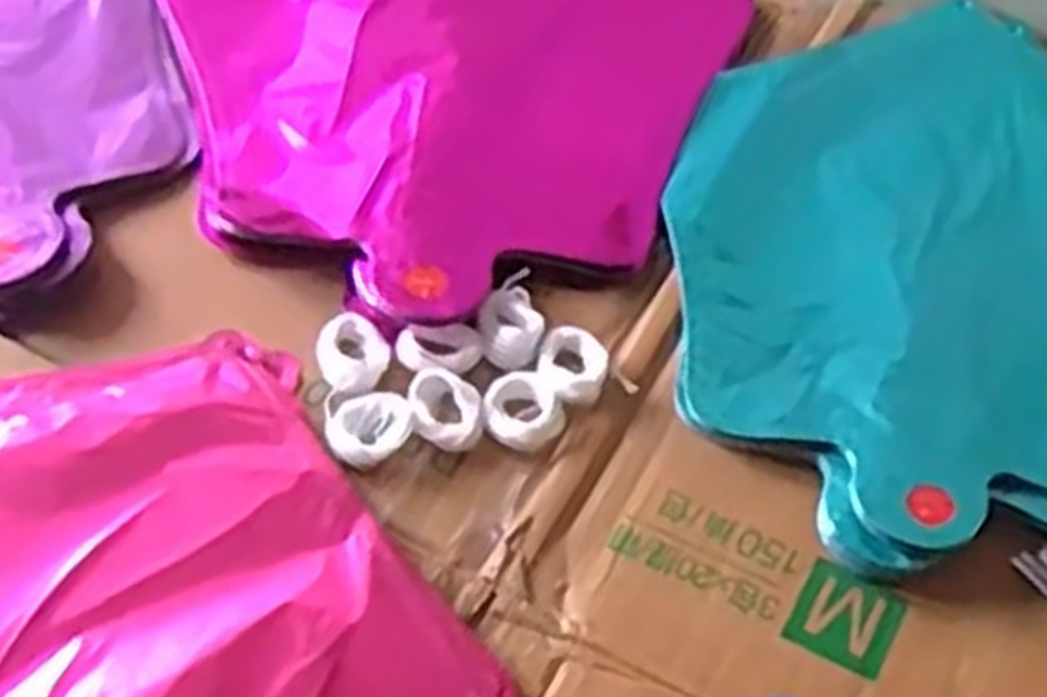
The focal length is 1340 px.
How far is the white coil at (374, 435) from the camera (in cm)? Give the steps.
Endpoints: (322, 430), (414, 430)
Physical size: about 3.2 cm
Apparent size = 414 - 322 = 92 px
Depth = focal length * physical size / apparent size = 1340 * 3.2 / 92 = 46.6 cm
